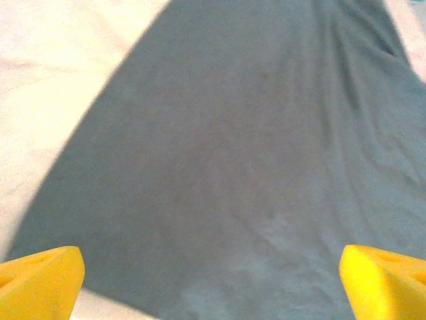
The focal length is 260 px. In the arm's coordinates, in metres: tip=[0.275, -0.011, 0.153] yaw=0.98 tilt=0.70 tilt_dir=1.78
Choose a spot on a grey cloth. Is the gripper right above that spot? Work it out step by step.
Grey cloth: at (253, 146)
Where the gripper would land: (130, 205)
Gap right in the picture ≈ 0.123 m
Gap up in the picture ≈ 0.051 m
Picture right, in the arm's axes = (cos(yaw), sin(yaw)) = (cos(0.98), sin(0.98)) = (0.557, 0.830)
Picture up, in the arm's axes = (-sin(yaw), cos(yaw)) = (-0.830, 0.557)
Move = gap right · picture right + gap up · picture up = 0.123 · (0.557, 0.830) + 0.051 · (-0.830, 0.557) = (0.026, 0.130) m
New position = tip + move = (0.275, -0.011) + (0.026, 0.130) = (0.301, 0.119) m
Length of the move = √(0.026² + 0.130²) = 0.133 m
Lined up (within 0.02 m)? 0.133 ≥ 0.02, so no
